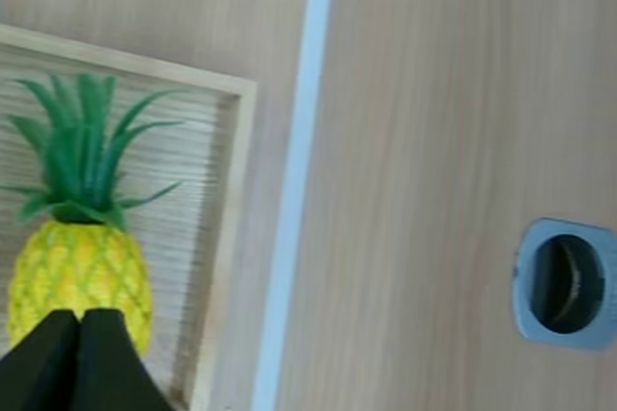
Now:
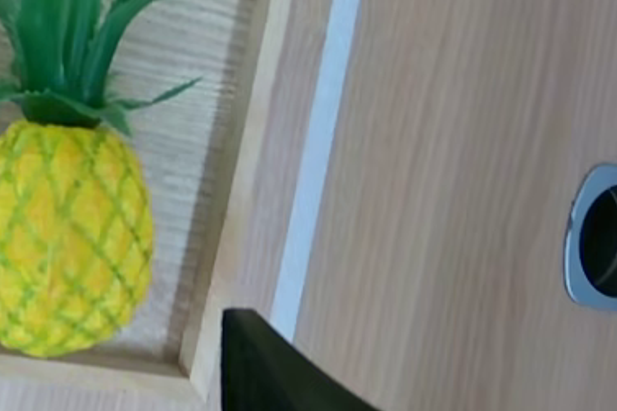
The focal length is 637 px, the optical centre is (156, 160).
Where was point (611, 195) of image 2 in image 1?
[557, 244]
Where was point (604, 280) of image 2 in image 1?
[559, 318]
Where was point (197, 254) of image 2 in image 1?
[193, 311]
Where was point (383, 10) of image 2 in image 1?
[337, 106]
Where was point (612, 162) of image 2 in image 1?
[550, 217]
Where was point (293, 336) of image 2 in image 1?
[276, 374]
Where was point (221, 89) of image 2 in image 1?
[206, 180]
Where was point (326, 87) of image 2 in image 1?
[293, 171]
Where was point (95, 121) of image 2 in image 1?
[103, 222]
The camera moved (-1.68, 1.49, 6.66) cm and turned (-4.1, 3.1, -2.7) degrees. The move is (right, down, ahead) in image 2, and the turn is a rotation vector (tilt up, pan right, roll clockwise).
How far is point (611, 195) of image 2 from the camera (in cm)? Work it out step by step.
In image 1: (557, 244)
Lens distortion: too large to triangulate
Depth ≈ 29.9 cm
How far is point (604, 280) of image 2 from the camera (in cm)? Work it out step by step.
In image 1: (559, 318)
Lens distortion: too large to triangulate
Depth ≈ 30.1 cm
